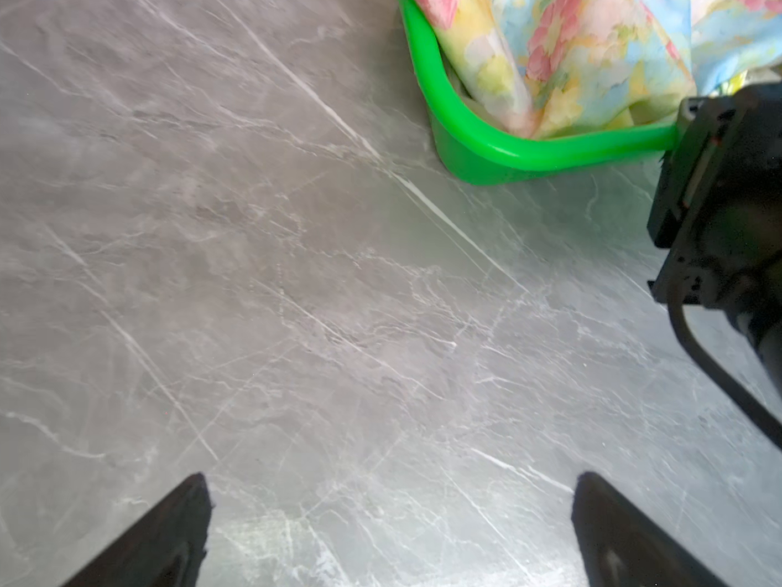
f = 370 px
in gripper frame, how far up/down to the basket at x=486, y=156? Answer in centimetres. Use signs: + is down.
-5.5
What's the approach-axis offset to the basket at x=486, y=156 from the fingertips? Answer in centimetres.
14.6
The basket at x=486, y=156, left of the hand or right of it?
right
